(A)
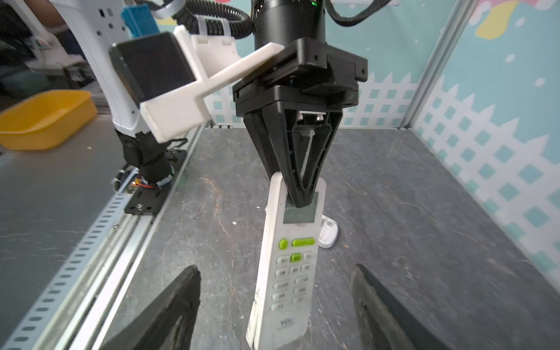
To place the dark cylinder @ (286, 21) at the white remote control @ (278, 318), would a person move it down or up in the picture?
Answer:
Down
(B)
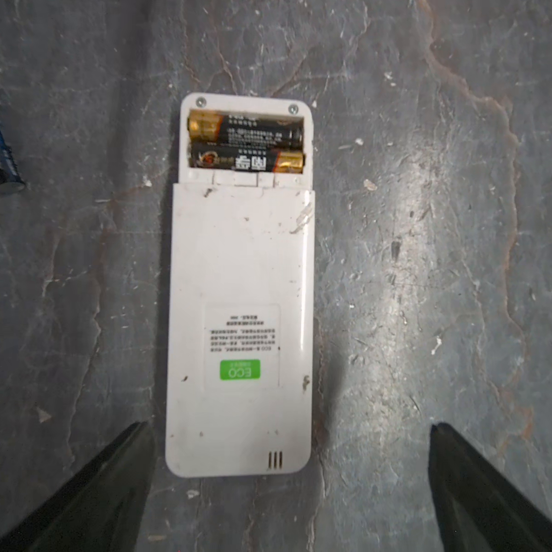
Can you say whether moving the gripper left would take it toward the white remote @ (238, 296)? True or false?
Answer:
True
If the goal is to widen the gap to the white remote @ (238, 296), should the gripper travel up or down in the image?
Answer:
Down
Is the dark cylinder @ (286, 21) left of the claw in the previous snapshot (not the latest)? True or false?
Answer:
False
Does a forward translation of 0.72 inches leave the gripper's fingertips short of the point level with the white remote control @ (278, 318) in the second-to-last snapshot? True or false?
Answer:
True
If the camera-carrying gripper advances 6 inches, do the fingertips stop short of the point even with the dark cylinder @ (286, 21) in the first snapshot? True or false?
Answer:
False
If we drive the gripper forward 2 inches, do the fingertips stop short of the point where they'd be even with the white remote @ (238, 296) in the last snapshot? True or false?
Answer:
False
